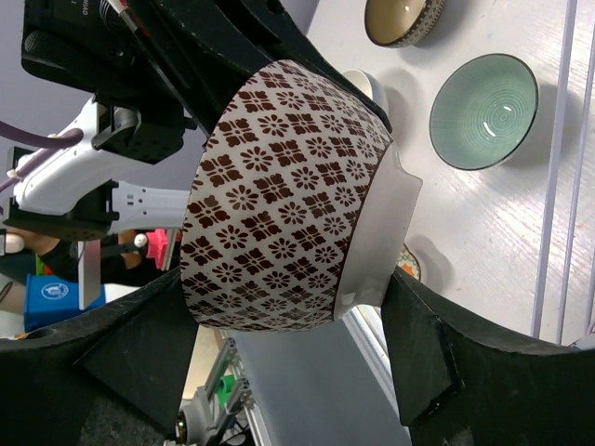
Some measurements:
(1) Depth check: is the spot at (373, 96) in front of the spot at (329, 179) from the camera's point of view? Return JSON.
Solution: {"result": false}
(2) Depth check: is the spot at (125, 64) in front of the spot at (514, 294) from the camera's point of view? Return JSON.
Solution: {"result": true}
(3) Depth check: is the spot at (458, 231) in front of the spot at (251, 200) from the camera's point of view? Return JSON.
Solution: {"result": false}
(4) What distance separates the spot at (373, 96) from the spot at (251, 200) (m)? Return JSON.
Solution: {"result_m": 0.421}
